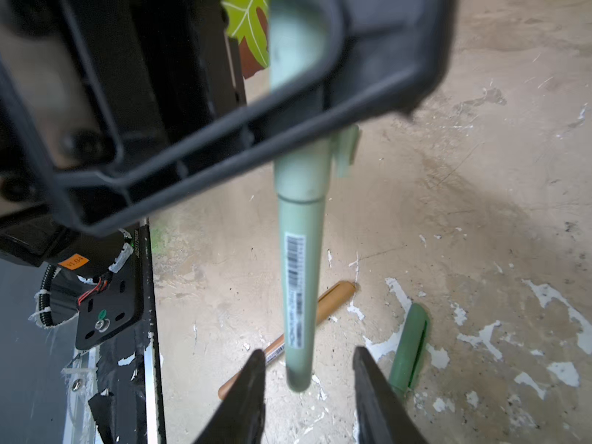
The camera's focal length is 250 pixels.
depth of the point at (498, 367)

The range from the camera to the point at (498, 367) is 0.167 metres.

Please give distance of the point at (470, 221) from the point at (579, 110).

The distance from the point at (470, 221) to the point at (579, 110) is 0.177 metres.

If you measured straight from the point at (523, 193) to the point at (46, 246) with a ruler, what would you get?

A straight line from the point at (523, 193) to the point at (46, 246) would be 0.453 metres long.

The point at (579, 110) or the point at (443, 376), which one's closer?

Comparing how far the point at (443, 376) and the point at (579, 110) are from the camera, the nearer is the point at (443, 376).

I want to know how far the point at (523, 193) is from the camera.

The camera depth at the point at (523, 193) is 0.222 metres.

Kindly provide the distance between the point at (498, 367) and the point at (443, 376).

Measured point to point, the point at (498, 367) and the point at (443, 376) are 0.037 metres apart.

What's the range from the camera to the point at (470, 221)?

As far as I can tell, the point at (470, 221) is 0.223 metres from the camera.

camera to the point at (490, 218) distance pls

The camera is separated from the point at (490, 218) by 0.219 metres.

